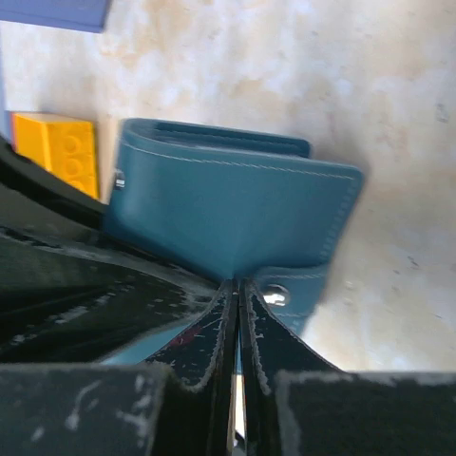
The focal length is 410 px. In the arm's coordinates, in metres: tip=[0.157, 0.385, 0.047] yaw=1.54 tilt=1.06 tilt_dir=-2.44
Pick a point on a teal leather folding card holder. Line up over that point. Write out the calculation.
Teal leather folding card holder: pixel (229, 204)
Where the gripper would land: (240, 287)
Gap right in the image ≈ 0.008 m (measured in the arm's xy plane; from this camera angle, the point appears left of the landing spot)
Gap up in the image ≈ 0.031 m
Image right, in the arm's axes = (cos(yaw), sin(yaw)) = (cos(1.54), sin(1.54)) = (0.031, 1.000)
Image up, in the arm's axes = (-sin(yaw), cos(yaw)) = (-1.000, 0.031)
Move = gap right × image right + gap up × image up = 0.008 × (0.031, 1.000) + 0.031 × (-1.000, 0.031) = (-0.031, 0.009) m
New position = tip + move = (0.157, 0.385) + (-0.031, 0.009) = (0.126, 0.394) m
Length of the move = √((-0.031)² + 0.009²) = 0.032 m
Already lined up (within 0.02 m)? 0.032 ≥ 0.02, so no
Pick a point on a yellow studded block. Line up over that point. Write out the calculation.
Yellow studded block: pixel (53, 138)
Where the gripper would land: (240, 287)
Gap right in the image ≈ -0.195 m
Gap up in the image ≈ 0.060 m
Image right, in the arm's axes = (cos(yaw), sin(yaw)) = (cos(1.54), sin(1.54)) = (0.031, 1.000)
Image up, in the arm's axes = (-sin(yaw), cos(yaw)) = (-1.000, 0.031)
Move = gap right × image right + gap up × image up = -0.195 × (0.031, 1.000) + 0.060 × (-1.000, 0.031) = (-0.066, -0.193) m
New position = tip + move = (0.157, 0.385) + (-0.066, -0.193) = (0.091, 0.192) m
Length of the move = √((-0.066)² + (-0.193)²) = 0.204 m
Already lined up (within 0.02 m)? 0.204 ≥ 0.02, so no
